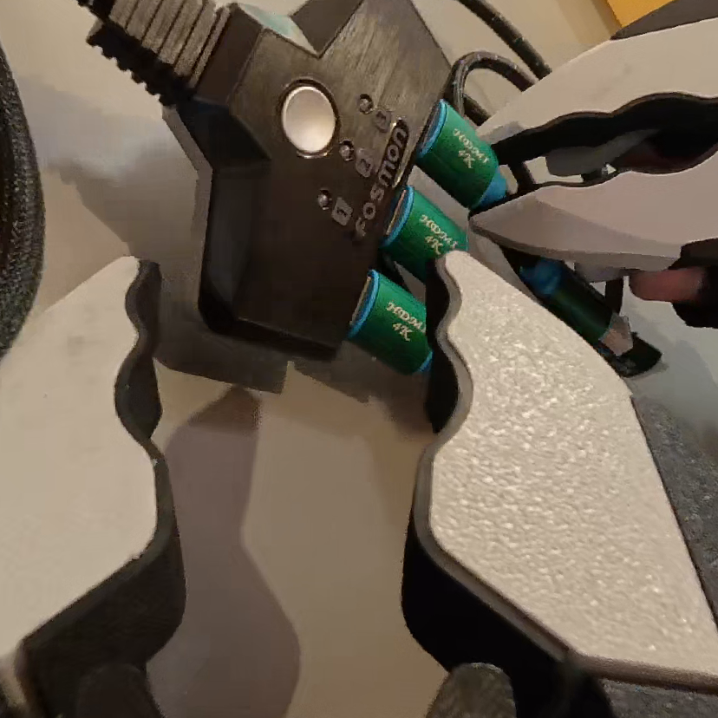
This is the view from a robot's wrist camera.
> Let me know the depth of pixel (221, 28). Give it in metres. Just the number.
0.14
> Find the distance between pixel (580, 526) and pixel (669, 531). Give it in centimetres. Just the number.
1
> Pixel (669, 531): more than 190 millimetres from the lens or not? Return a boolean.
false
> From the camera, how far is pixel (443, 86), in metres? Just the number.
0.18
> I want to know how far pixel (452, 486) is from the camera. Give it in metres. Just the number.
0.08
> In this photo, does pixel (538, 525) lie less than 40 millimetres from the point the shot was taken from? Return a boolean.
false
